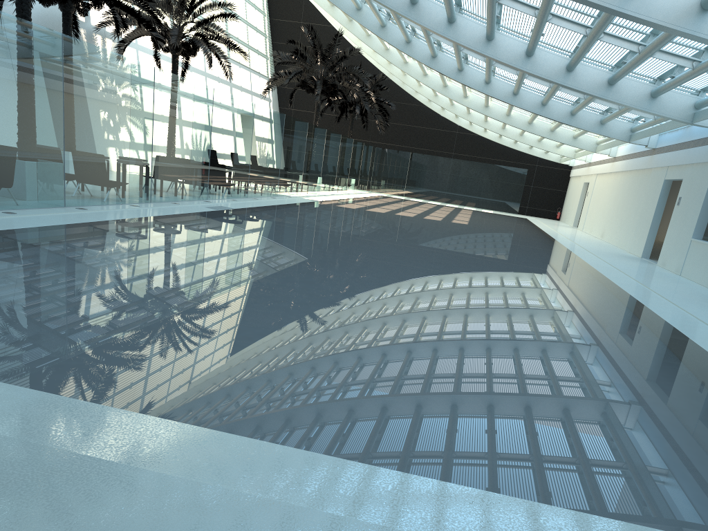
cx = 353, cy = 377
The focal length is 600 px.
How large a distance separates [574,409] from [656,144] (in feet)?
59.4

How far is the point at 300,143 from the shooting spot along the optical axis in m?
22.2

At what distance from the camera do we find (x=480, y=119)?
30.6 meters

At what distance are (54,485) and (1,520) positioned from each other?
272mm

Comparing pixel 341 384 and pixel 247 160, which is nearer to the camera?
pixel 341 384

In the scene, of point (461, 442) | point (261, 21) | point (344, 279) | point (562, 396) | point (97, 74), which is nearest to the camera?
point (461, 442)

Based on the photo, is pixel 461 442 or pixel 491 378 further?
pixel 491 378

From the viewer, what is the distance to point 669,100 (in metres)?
13.2

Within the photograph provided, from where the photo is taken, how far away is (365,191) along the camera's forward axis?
120 ft

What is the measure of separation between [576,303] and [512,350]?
3.65 m

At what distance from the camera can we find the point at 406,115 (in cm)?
3739

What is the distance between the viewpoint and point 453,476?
3044 mm

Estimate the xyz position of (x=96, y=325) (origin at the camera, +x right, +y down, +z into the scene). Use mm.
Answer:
(-1938, -394, 4537)

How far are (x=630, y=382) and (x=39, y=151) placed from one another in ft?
30.1

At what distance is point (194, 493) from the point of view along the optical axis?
2.47 meters

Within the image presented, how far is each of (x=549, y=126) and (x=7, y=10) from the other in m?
19.3

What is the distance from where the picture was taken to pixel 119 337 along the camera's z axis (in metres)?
4.34

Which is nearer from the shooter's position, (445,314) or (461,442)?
(461,442)

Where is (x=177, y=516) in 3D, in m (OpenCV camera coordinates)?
(-0.67, 0.53, 2.30)

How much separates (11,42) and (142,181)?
13.2 ft

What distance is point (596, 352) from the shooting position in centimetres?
601

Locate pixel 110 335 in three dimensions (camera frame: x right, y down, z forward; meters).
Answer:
(-1.76, -0.30, 4.36)

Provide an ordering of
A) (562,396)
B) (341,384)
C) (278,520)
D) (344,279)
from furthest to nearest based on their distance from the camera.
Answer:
1. (344,279)
2. (562,396)
3. (341,384)
4. (278,520)
